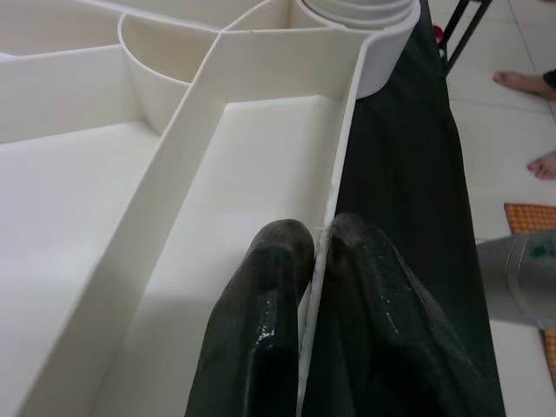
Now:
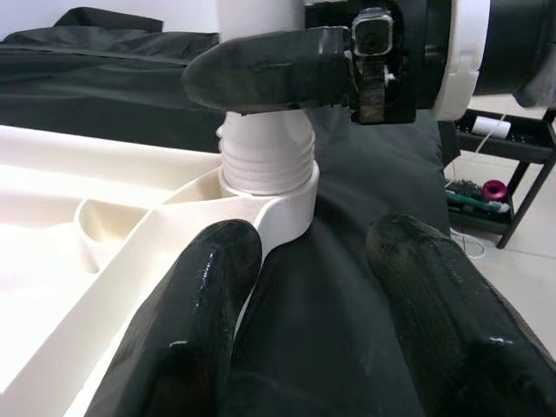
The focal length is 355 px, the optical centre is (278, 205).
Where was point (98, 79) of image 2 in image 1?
out of view
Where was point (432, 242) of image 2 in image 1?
on the gripper
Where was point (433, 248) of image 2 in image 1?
on the gripper
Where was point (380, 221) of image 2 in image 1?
on the gripper
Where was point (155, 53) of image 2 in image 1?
out of view
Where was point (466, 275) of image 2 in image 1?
on the gripper
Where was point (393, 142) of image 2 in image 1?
out of view
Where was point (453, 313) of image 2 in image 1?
on the gripper
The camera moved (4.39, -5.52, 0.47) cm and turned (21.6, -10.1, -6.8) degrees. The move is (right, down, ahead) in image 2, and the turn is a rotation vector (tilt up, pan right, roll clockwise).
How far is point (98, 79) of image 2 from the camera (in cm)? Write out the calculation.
Match in image 1: out of view, so can't triangulate
Estimated depth ≈ 38.2 cm
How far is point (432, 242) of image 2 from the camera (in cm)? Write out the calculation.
Match in image 1: it moves with the camera, so can't triangulate
Estimated depth ≈ 7.3 cm
